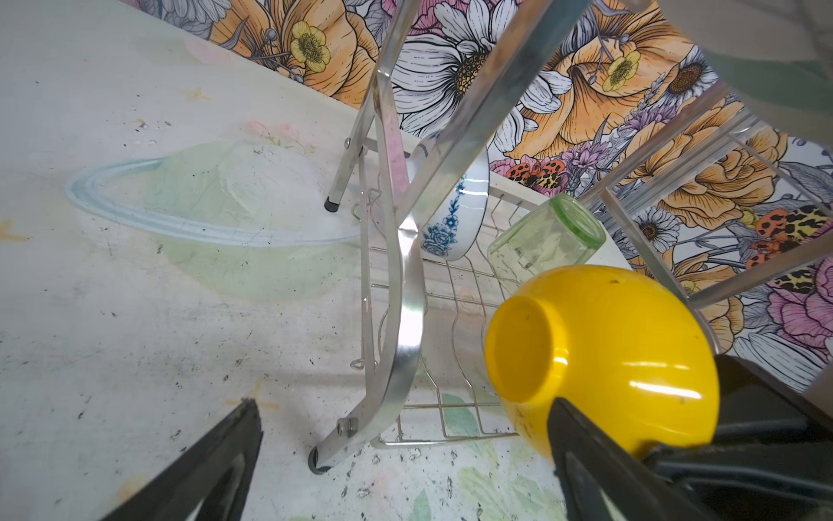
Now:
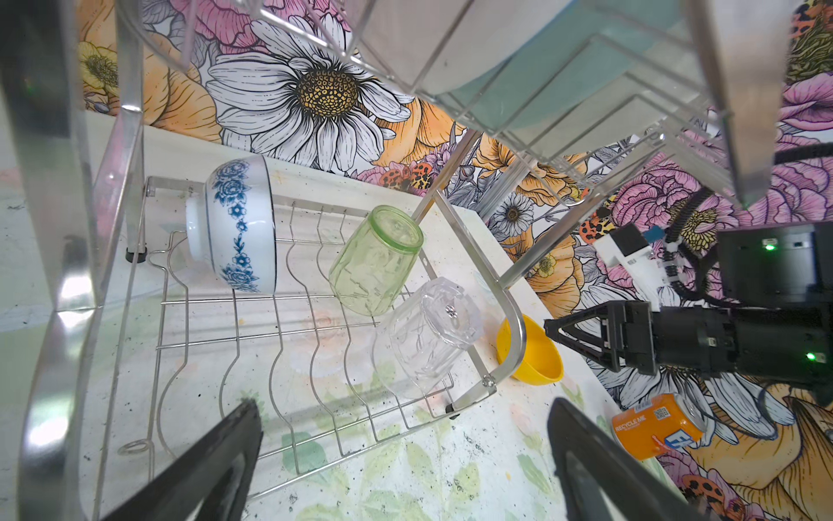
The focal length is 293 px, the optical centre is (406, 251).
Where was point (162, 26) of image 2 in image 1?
[362, 8]
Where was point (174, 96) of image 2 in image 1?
[353, 72]
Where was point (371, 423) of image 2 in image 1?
hidden
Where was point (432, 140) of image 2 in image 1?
[574, 136]
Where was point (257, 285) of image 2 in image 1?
[451, 248]
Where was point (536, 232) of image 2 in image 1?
[678, 256]
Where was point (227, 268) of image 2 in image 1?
[435, 227]
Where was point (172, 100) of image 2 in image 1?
[350, 76]
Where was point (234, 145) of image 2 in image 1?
hidden
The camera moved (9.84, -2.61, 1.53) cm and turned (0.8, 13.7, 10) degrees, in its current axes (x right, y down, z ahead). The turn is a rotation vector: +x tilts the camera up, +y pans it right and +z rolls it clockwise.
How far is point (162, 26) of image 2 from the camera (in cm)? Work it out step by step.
Match in image 1: (362, 8)
Lens distortion: small, but non-square pixels can throw off triangulation
Depth ~ 37.5 cm
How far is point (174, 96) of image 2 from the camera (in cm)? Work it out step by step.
Match in image 1: (353, 72)
Lens distortion: small, but non-square pixels can throw off triangulation
Depth ~ 42.9 cm
